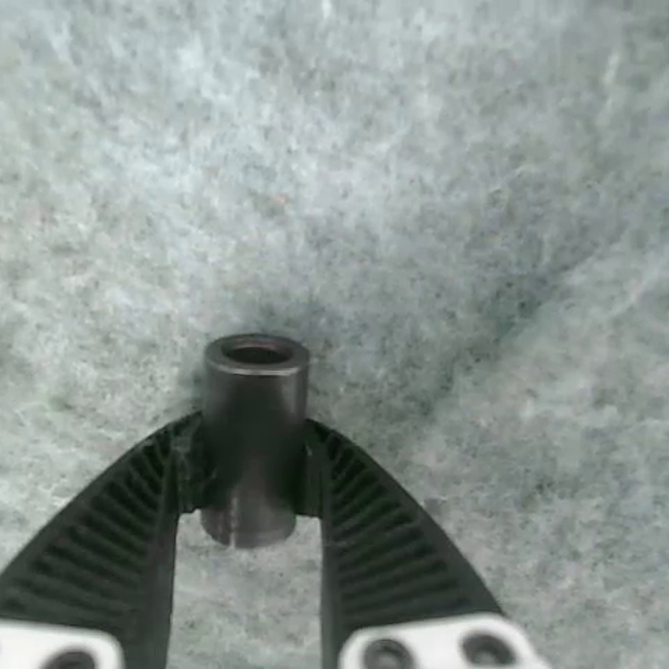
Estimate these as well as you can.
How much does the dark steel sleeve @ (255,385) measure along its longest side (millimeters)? 37 millimeters
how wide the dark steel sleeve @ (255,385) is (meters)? 0.017 meters
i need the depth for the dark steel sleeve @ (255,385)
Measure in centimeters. 10.1 centimeters
